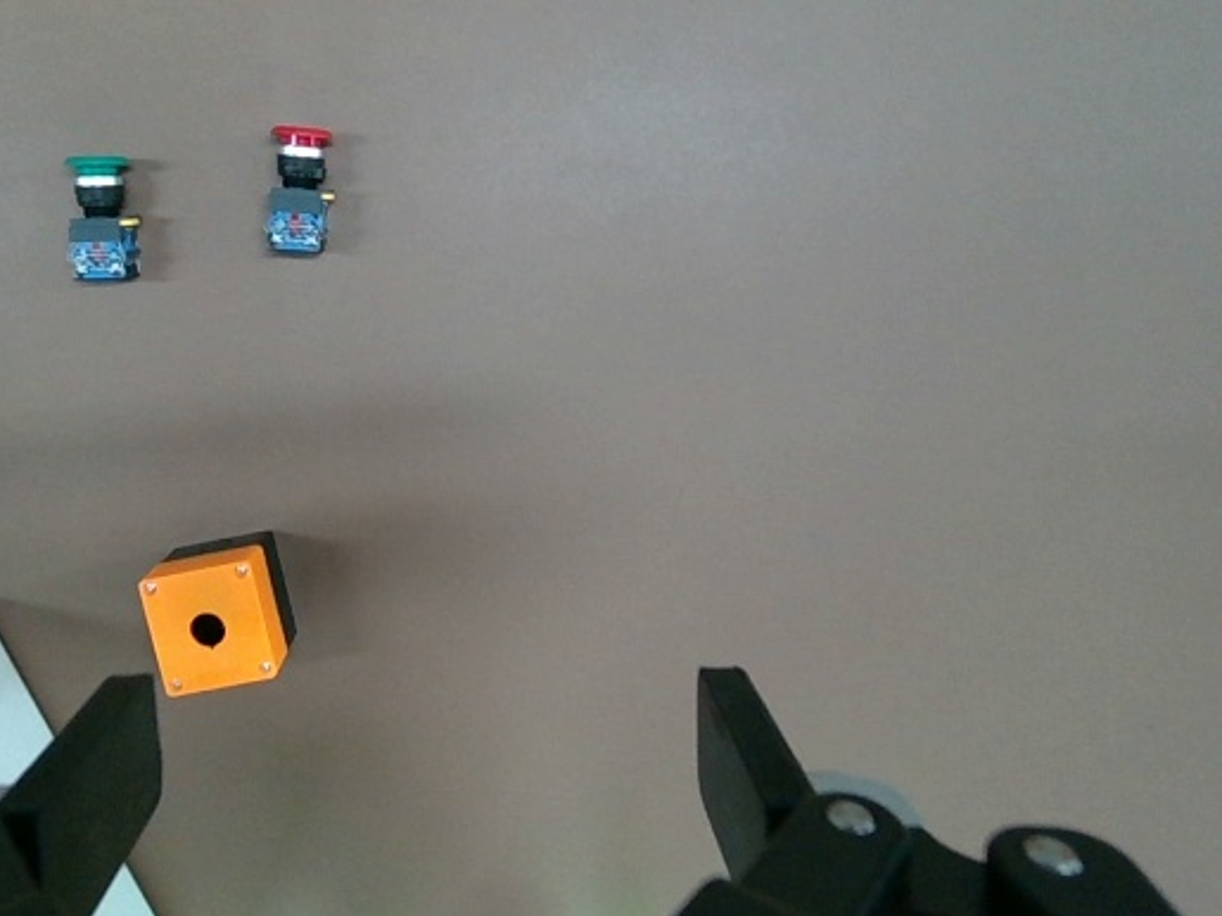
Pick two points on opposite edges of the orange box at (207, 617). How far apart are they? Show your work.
Actual size ≈ 8.7 cm
Edge pixels: (149, 629), (289, 601)
Size in pixels = √((289 − 149)² + (629 − 601)²) = 143 px
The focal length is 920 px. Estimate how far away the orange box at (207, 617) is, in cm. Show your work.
Depth = focal length × actual size ÷ size in pixels = 920 × 8.7 ÷ 143 = 56.0 cm
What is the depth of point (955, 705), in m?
0.64
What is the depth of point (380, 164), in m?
0.60
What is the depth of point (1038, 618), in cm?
63.2
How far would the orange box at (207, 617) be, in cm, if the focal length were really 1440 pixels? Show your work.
Depth = focal length × actual size ÷ size in pixels = 1440 × 8.7 ÷ 143 = 87.6 cm
